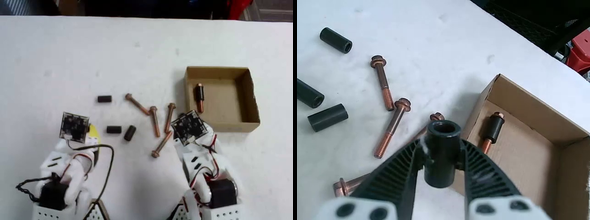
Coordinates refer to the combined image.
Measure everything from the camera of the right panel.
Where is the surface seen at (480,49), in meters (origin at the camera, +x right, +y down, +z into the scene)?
(0.058, -0.111, 0.377)

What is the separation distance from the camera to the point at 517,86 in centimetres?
28.0

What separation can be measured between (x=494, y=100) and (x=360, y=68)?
0.640ft

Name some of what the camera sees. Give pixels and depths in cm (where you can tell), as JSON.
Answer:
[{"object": "cardboard box", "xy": [518, 153], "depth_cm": 29.2}, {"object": "black sleeve", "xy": [443, 133]}]

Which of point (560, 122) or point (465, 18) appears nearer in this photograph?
point (560, 122)

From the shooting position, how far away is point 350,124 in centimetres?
23.8

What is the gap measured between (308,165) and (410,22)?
259 mm

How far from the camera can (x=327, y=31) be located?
0.260 m

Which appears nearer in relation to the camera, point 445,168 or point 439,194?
point 445,168

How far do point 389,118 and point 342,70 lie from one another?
87 millimetres

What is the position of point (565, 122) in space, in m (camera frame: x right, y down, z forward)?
(0.162, 0.017, 0.286)

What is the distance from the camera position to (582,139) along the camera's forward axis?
29.2cm

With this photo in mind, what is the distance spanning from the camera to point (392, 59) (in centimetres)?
29.9

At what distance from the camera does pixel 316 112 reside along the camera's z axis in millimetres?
229

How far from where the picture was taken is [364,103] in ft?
0.836

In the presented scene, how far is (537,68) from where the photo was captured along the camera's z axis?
41.0 cm

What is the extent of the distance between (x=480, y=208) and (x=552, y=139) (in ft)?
0.943
